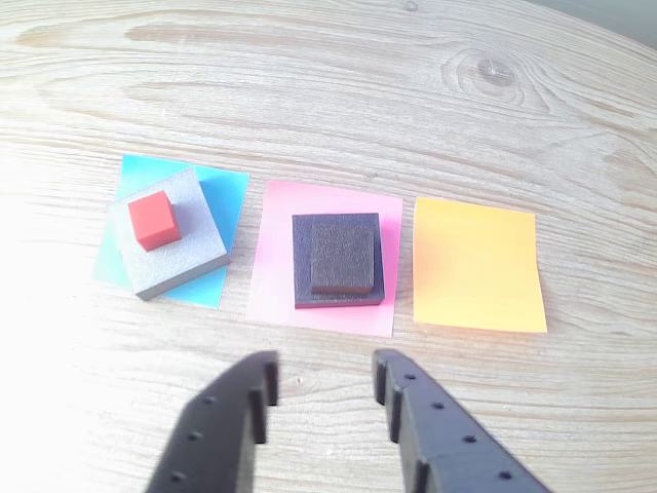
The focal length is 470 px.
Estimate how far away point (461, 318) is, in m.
0.328
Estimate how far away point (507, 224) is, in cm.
35.7
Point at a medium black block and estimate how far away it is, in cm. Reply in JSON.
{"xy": [304, 263], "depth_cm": 31.9}
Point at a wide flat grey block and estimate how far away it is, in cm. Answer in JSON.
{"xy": [190, 257], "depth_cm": 31.7}
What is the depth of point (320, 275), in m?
0.307
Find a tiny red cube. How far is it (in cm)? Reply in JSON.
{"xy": [155, 220], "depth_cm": 30.6}
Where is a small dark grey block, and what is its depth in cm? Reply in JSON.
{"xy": [343, 257], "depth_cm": 31.2}
